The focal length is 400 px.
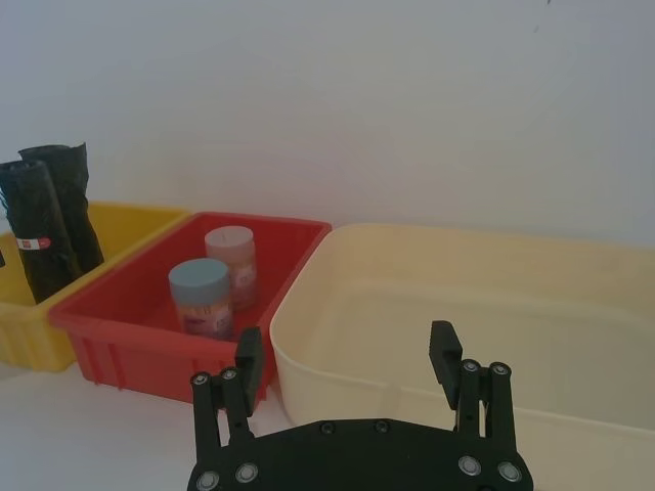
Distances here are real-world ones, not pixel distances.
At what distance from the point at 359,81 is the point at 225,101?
0.169 metres

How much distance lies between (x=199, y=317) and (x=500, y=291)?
0.312 metres

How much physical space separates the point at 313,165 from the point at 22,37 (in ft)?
1.365

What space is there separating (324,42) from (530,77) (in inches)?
8.77

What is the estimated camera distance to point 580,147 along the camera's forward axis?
16.91 inches

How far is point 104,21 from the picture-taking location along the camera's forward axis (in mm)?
490

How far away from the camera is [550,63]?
1.328 feet

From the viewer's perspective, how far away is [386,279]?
46.1 centimetres

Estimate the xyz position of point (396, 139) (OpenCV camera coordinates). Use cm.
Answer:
(7.9, -12.5, 47.4)

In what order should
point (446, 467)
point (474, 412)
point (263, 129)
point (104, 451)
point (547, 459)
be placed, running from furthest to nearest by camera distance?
1. point (263, 129)
2. point (104, 451)
3. point (547, 459)
4. point (474, 412)
5. point (446, 467)

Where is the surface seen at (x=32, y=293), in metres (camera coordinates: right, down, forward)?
(-0.298, 0.048, 0.399)

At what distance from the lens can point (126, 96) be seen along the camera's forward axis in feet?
1.711

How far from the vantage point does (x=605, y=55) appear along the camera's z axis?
0.390 m

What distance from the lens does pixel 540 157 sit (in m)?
0.444

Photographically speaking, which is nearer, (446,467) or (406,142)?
(446,467)

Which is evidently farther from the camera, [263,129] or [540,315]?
[263,129]

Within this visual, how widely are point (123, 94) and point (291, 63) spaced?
0.232 metres

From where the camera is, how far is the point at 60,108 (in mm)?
549

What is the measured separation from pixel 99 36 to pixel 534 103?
1.714 ft

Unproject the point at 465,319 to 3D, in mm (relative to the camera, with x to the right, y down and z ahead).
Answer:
(139, 76, 410)

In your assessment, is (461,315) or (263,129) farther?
(263,129)

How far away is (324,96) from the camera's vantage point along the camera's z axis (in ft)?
1.549

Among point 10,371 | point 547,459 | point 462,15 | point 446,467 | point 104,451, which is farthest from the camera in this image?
point 462,15
